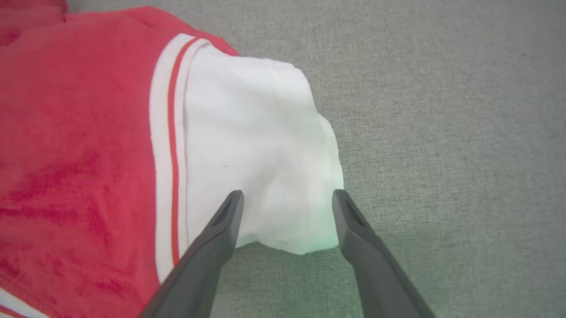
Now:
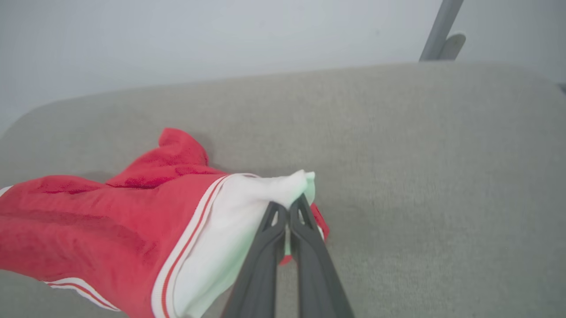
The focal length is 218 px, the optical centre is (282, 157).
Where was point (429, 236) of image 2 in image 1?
[389, 69]
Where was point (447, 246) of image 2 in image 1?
[414, 78]
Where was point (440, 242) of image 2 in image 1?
[405, 74]
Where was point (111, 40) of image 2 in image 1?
out of view
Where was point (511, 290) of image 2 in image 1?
[505, 126]
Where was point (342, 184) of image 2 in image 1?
[261, 19]
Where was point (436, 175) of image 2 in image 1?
[393, 0]
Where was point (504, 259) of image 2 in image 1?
[491, 88]
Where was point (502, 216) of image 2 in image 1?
[482, 39]
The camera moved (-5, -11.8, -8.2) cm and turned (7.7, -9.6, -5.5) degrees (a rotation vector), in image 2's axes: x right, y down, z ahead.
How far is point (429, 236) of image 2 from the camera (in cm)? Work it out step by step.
Match in image 1: (389, 69)
Lens distortion: small
With the camera's turn undone = (389, 69) rotated by (-7.7, 9.6, 5.5) degrees = (440, 107)
Disparity in y = 107 − 236 = -129 px
Pixels from centre = 107 − 157 = -50 px
Depth = (focal length × move down − pixels from centre × move ahead) ÷ disparity = (218 × (-11.8) − (-50) × (-8.2)) ÷ (-129) = (-2572.4 − 410) ÷ (-129) = -2982.4 ÷ (-129) = 23.1 cm
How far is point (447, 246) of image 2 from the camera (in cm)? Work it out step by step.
Match in image 1: (414, 78)
Lens distortion: small
With the camera's turn undone = (414, 78) rotated by (-7.7, 9.6, 5.5) degrees = (470, 118)
Disparity in y = 118 − 246 = -128 px
Pixels from centre = 118 − 157 = -39 px
Depth = (focal length × move down − pixels from centre × move ahead) ÷ disparity = (218 × (-11.8) − (-39) × (-8.2)) ÷ (-128) = (-2572.4 − 319.8) ÷ (-128) = -2892.2 ÷ (-128) = 22.6 cm
